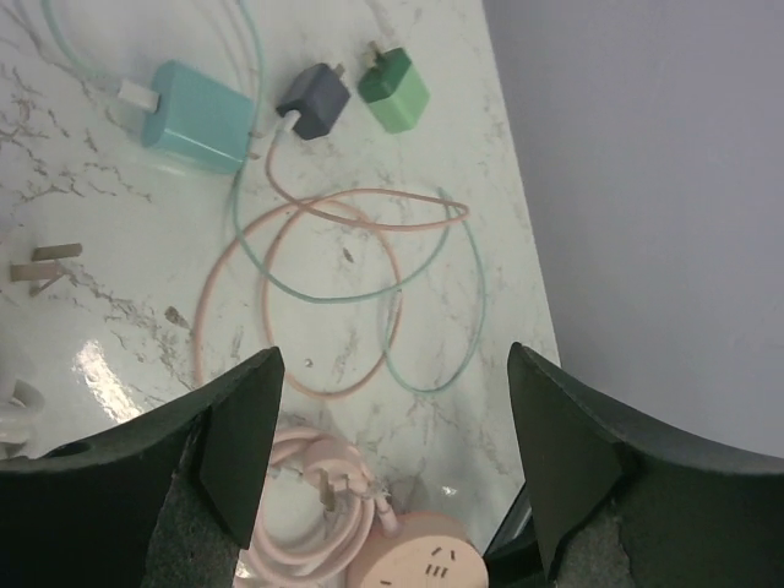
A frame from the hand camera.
Were the green adapter near 393,91 swapped with the teal charger plug near 200,123, would the green adapter near 393,91 move toward the right side of the frame? no
To move the teal charger plug near 200,123 away from the middle of the image, do I slide it right or left? left
If depth keying removed only the more distant of the green adapter near 393,91 and the teal charger plug near 200,123, would the teal charger plug near 200,123 disappear from the picture? no
